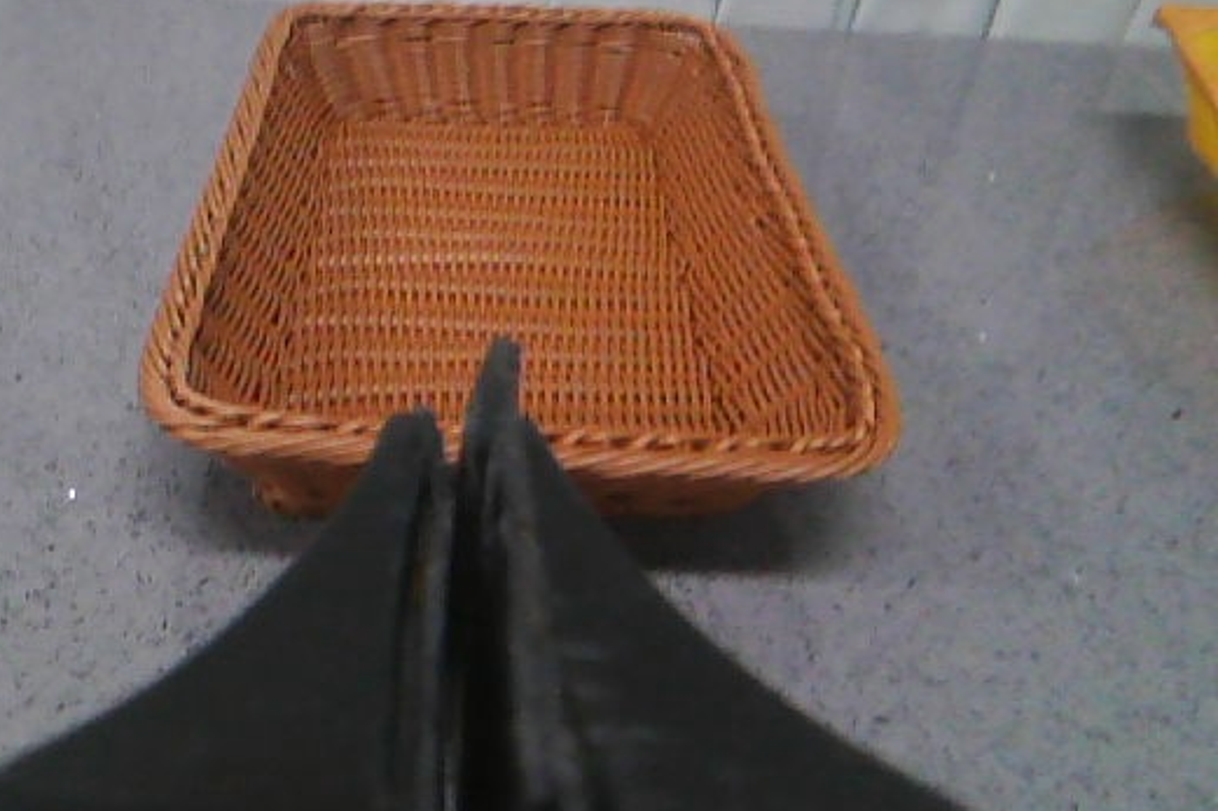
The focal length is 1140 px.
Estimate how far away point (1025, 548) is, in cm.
41.1
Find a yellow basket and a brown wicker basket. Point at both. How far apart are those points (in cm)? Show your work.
Yellow basket: pixel (1184, 26), depth ~ 61.3 cm
Brown wicker basket: pixel (440, 178), depth ~ 57.7 cm
Difference in the image plane ~ 40.2 cm
Depth difference = 61.3 - 57.7 = 3.6 cm
Distance = sqrt(difference in the image plane**2 + depth difference**2) = sqrt(40.2**2 + 3.6**2) = 40.4 cm
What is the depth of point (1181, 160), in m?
0.66
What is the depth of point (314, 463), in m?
0.35
